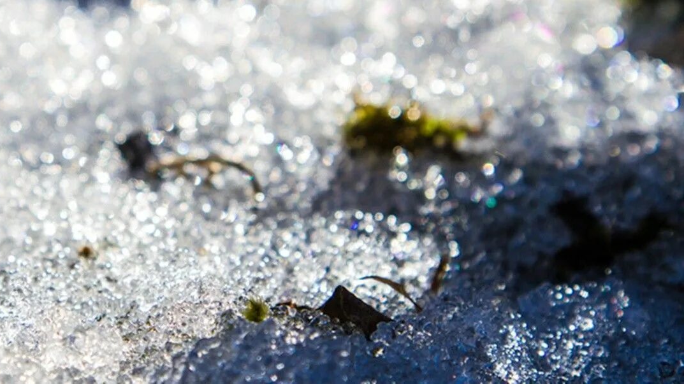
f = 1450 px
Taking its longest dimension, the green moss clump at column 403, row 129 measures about 1.2 inches.
